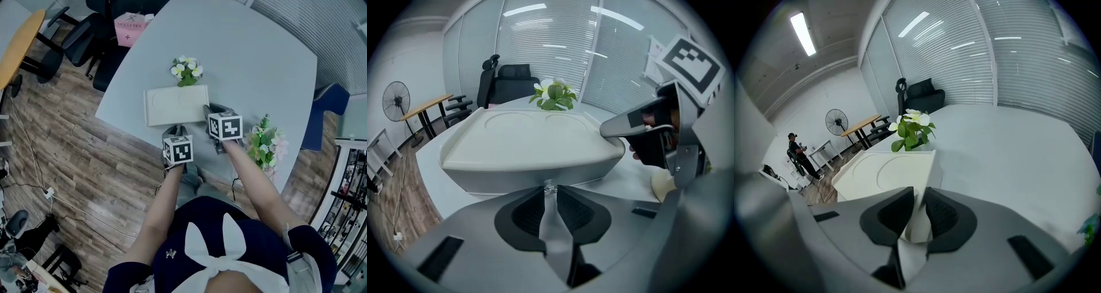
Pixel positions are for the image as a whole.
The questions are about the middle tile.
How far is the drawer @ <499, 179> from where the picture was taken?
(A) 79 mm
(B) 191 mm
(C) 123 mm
A

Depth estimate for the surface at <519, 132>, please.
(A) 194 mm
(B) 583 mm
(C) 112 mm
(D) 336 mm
C

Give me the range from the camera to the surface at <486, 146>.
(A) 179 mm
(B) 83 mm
B

